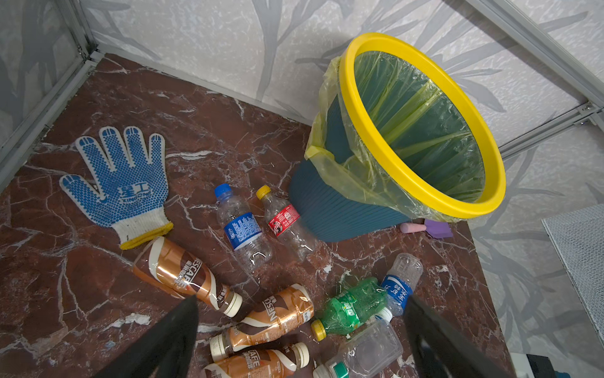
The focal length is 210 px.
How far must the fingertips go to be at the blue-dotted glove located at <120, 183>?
The distance separating the blue-dotted glove located at <120, 183> from the fingertips is 17 inches.

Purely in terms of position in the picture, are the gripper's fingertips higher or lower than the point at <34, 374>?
In the picture, the gripper's fingertips appear higher than the point at <34, 374>.

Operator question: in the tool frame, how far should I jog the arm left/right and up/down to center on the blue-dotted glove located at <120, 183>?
To line the gripper up with the blue-dotted glove located at <120, 183> in its own frame, it should move 12 inches left and 3 inches down.

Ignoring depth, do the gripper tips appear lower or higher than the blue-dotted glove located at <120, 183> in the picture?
In the picture, the gripper tips appear lower than the blue-dotted glove located at <120, 183>.

